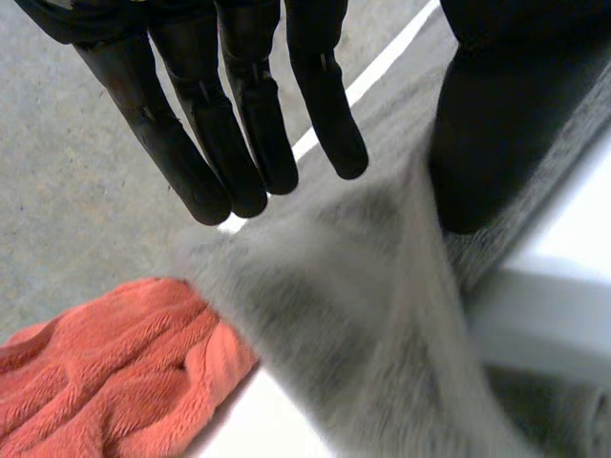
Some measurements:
camera distance the spot at (362, 80) minus the spot at (183, 426): 50.2 cm
the spot at (99, 161) depth estimate: 55.0 cm
proximity winner the spot at (164, 323) vs the spot at (108, 287): the spot at (164, 323)
the spot at (145, 219) z-depth: 58.2 cm
the spot at (160, 221) depth value: 59.2 cm
